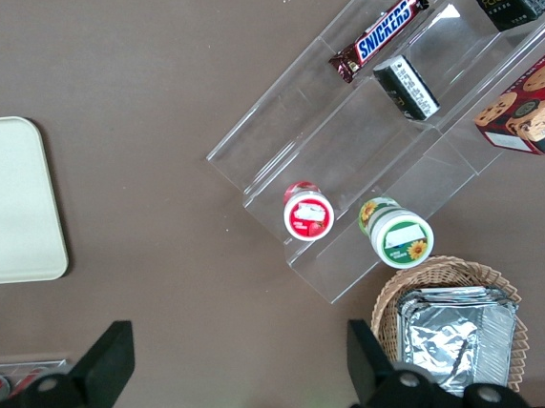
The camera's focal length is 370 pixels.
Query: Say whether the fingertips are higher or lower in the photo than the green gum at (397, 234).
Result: In the photo, the fingertips appear lower than the green gum at (397, 234).
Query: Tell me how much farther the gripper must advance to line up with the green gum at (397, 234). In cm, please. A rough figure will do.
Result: That'd be 19 cm.
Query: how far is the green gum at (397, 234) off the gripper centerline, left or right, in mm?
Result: About 132 mm right, I think.
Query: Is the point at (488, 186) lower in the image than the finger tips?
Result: No.
